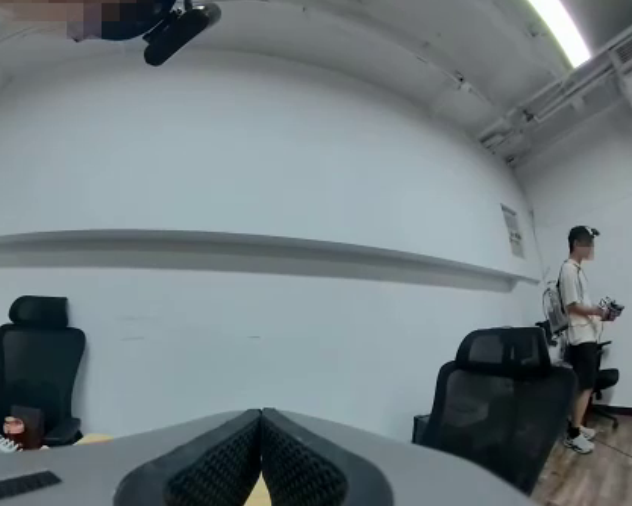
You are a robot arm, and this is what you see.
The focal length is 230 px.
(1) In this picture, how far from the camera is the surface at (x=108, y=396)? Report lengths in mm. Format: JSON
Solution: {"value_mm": 701}
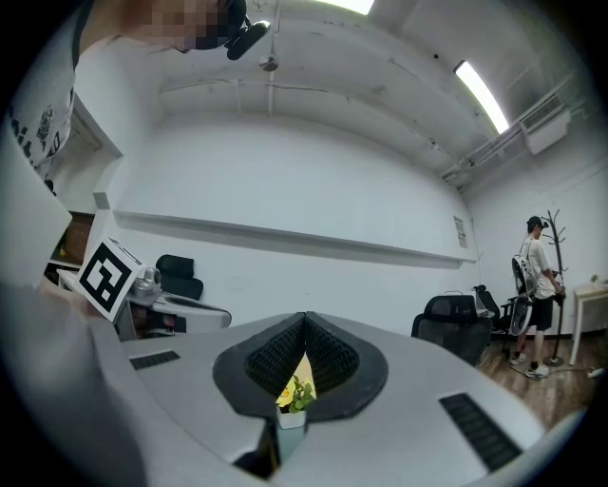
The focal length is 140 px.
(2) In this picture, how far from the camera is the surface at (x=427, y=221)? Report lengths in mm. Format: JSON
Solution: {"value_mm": 1604}
